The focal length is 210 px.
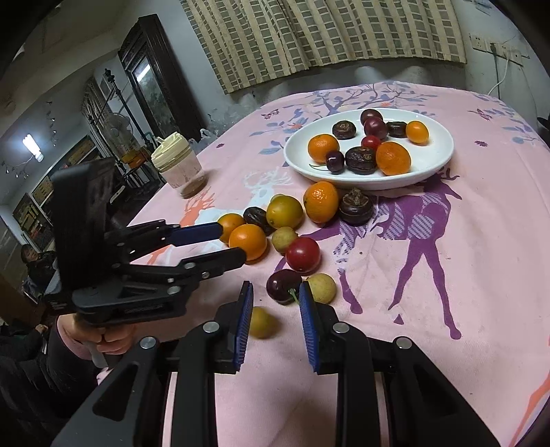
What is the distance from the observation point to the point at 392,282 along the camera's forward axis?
147mm

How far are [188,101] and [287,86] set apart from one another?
828mm

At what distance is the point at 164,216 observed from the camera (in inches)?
14.99

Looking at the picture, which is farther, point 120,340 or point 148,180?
point 148,180

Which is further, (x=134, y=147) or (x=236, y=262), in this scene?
(x=134, y=147)

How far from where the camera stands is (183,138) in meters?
0.347

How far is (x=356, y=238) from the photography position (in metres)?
0.192

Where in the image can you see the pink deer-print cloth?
(481, 258)

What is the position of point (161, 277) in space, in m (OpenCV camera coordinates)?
(-0.077, 0.029, 0.126)

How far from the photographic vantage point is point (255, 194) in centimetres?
30.5

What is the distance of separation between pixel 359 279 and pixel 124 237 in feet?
0.714

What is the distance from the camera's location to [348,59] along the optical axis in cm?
67.4

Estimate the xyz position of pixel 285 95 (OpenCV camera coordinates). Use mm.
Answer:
(54, -835, 1078)

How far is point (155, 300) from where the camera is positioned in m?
0.105

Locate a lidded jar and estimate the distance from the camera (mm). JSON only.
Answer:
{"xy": [179, 165], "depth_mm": 347}

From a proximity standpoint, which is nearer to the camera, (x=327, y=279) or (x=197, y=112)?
(x=327, y=279)

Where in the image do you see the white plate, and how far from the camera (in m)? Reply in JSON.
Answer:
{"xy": [430, 169], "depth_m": 0.163}

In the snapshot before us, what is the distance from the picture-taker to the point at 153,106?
4.362 ft

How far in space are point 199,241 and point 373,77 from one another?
1119 mm

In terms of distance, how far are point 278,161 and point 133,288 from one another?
309mm
